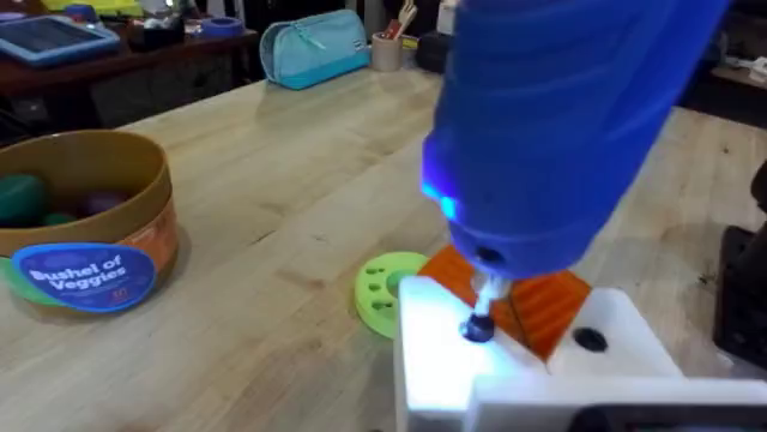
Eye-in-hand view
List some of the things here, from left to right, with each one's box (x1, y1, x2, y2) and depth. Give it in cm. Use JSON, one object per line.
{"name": "tablet", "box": [0, 16, 120, 67], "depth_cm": 105.6}
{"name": "brown toy basket", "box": [0, 131, 177, 314], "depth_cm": 38.9}
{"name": "blue tape roll", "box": [201, 17, 244, 37], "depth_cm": 134.2}
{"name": "teal pencil case", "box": [260, 10, 370, 90], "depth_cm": 74.6}
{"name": "green plastic disc", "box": [355, 252, 428, 338], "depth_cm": 37.3}
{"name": "beige pencil cup", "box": [372, 32, 403, 72], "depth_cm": 84.6}
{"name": "blue electric screwdriver", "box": [422, 0, 729, 300], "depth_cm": 8.5}
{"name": "black plastic part", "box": [713, 227, 767, 368], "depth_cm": 39.2}

